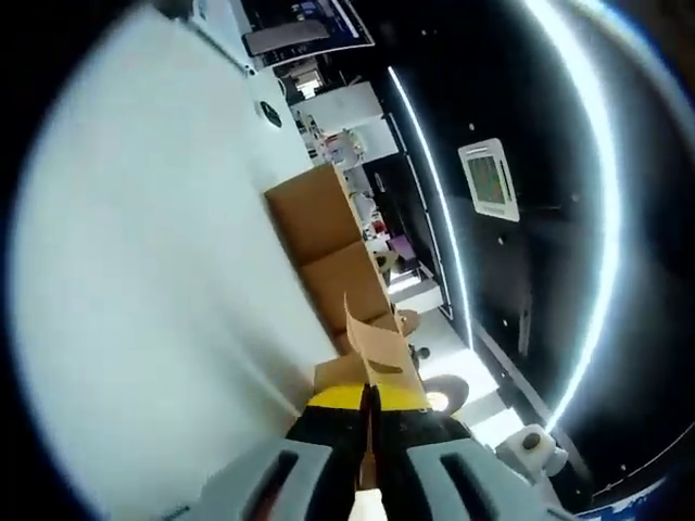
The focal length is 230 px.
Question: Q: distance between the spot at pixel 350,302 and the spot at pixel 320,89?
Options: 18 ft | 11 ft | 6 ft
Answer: 18 ft

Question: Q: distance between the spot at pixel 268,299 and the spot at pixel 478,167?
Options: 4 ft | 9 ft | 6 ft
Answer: 9 ft

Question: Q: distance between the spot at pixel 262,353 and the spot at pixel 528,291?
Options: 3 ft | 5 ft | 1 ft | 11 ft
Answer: 11 ft

